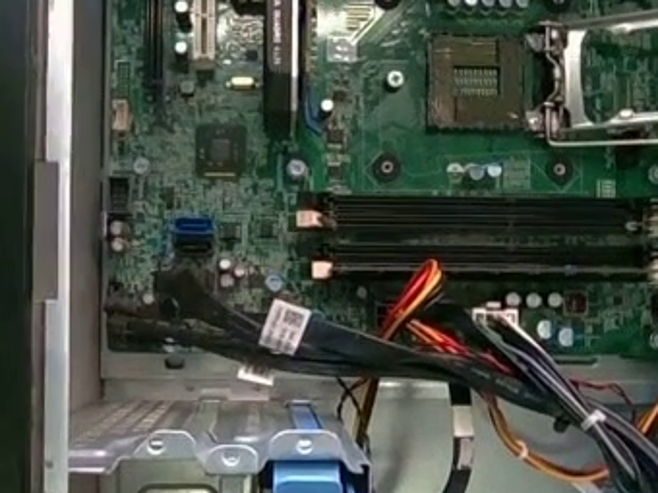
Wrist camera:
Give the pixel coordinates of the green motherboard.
<426, 76>
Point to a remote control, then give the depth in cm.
No remote control visible.
